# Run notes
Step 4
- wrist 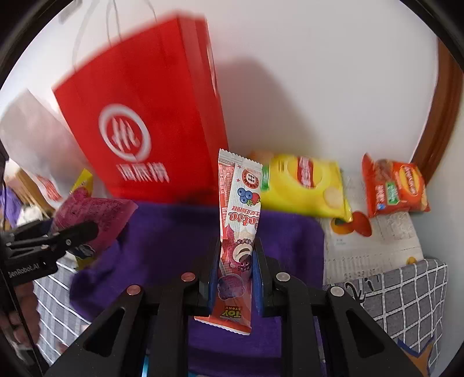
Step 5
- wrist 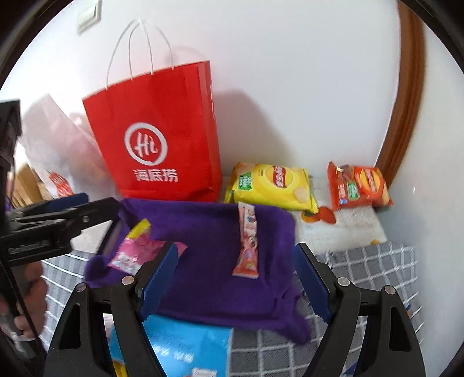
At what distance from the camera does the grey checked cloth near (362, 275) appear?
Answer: 0.235 m
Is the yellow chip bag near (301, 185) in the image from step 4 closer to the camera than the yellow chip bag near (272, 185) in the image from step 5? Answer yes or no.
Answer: yes
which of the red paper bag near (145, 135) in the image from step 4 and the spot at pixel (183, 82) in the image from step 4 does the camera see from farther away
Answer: the red paper bag near (145, 135) in the image from step 4
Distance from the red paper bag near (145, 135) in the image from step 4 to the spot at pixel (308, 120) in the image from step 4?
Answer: 0.263 m
